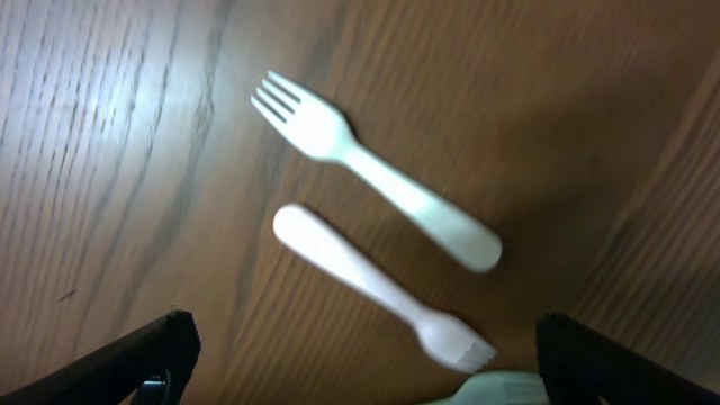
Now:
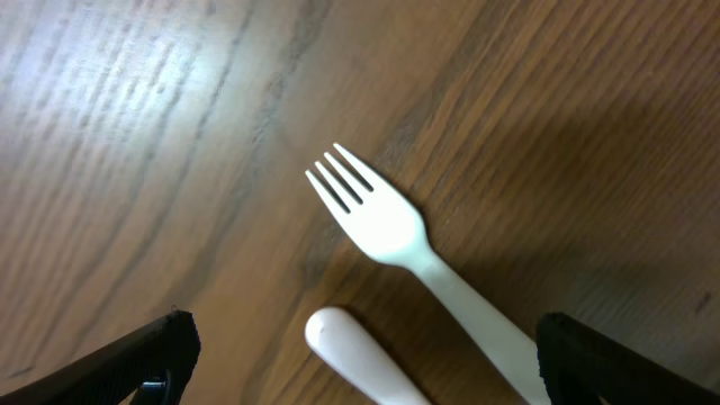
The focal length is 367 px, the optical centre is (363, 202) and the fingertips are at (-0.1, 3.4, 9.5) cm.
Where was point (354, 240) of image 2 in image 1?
[296, 144]
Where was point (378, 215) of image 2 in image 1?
[309, 120]
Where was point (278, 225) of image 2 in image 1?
[237, 145]
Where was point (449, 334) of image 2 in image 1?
[390, 215]
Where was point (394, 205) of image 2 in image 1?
[319, 110]
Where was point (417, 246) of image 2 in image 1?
[347, 142]
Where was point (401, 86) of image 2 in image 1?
[310, 20]
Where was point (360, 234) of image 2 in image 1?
[299, 138]
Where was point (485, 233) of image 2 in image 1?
[401, 127]
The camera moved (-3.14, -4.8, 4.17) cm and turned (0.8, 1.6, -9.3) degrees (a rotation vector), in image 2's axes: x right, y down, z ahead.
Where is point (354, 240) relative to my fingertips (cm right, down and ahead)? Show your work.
Same point in image 1: (296, 144)
Lens distortion: small
Corrected for the turn = (296, 144) rotated by (-0.8, -1.6, 9.3) degrees = (295, 138)
Shift in y = 138 - 240 = -102 px
Pixels from centre = 138 - 202 = -64 px
Depth = (focal length * move down - pixels from centre * move ahead) / shift = (367 * (-4.8) - (-64) * 4.17) / (-102) = (-1761.6 - (-266.88)) / (-102) = -1494.72 / (-102) = 14.7 cm
Right of the camera = (x - centre x) * depth / focal length = (354 - 363) * 14.7 / 367 = -0.4 cm
Down from the camera = (y - centre y) * depth / focal length = (240 - 202) * 14.7 / 367 = 1.5 cm
From the fingertips = (right, down, depth) - fingertips = (-0.4, 1.5, 14.7) - (-0.1, 3.4, 9.5) = (-0.3, -1.9, 5.2) cm
Between the fingers? no
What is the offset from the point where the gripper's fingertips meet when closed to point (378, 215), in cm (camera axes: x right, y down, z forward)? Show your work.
Same point in image 1: (309, 120)
Lens distortion: small
Corrected for the turn = (309, 120) rotated by (-0.8, -1.6, 9.3) degrees = (312, 117)
Shift in y = 117 - 215 = -98 px
Pixels from centre = 117 - 202 = -85 px
Depth = (focal length * move down - pixels from centre * move ahead) / shift = (367 * (-4.8) - (-85) * 4.17) / (-98) = (-1761.6 - (-354.45)) / (-98) = -1407.15 / (-98) = 14.4 cm
Right of the camera = (x - centre x) * depth / focal length = (378 - 363) * 14.4 / 367 = 0.6 cm
Down from the camera = (y - centre y) * depth / focal length = (215 - 202) * 14.4 / 367 = 0.5 cm
From the fingertips = (right, down, depth) - fingertips = (0.6, 0.5, 14.4) - (-0.1, 3.4, 9.5) = (0.7, -2.9, 4.9) cm
Between the fingers? no
